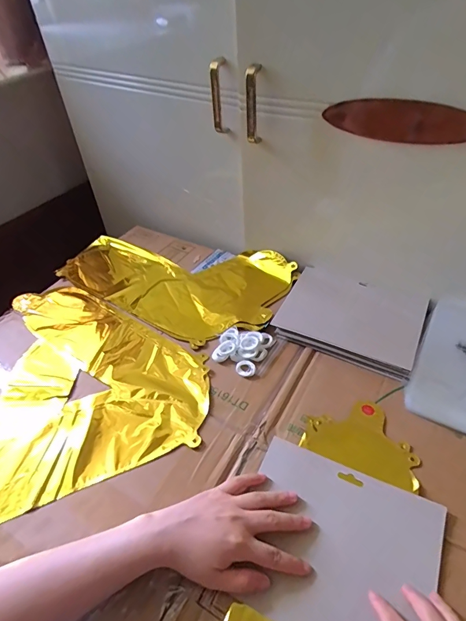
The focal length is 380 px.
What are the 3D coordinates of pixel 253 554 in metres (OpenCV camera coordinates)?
(0.019, 0.228, 0.358)

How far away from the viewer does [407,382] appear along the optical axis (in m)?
0.507

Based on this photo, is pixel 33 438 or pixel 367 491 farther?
pixel 33 438

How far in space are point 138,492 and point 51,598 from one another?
0.124m

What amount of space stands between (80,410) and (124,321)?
171 mm

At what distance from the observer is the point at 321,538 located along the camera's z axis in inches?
15.28

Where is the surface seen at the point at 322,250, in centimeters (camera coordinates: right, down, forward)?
(15.8, -10.6, 67.7)

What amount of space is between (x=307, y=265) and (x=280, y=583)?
0.477 metres

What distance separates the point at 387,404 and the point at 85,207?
0.809 metres

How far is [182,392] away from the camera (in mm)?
520

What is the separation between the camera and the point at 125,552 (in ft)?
1.145

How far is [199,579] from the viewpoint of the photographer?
0.349 metres

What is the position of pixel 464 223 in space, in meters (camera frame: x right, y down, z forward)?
(0.374, -0.140, 0.617)

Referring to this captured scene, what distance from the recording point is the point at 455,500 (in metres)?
0.408

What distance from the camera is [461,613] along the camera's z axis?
0.336m

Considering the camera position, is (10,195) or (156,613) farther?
(10,195)

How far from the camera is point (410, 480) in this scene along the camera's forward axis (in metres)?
0.423

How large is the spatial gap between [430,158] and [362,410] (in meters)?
0.412

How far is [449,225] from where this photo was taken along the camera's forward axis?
0.625 meters

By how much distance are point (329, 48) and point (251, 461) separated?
0.561m

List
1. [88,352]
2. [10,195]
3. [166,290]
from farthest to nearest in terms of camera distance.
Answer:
[10,195] > [166,290] > [88,352]

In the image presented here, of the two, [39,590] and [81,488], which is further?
[81,488]

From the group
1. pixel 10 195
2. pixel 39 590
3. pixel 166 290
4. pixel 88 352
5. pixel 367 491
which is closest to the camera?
pixel 39 590
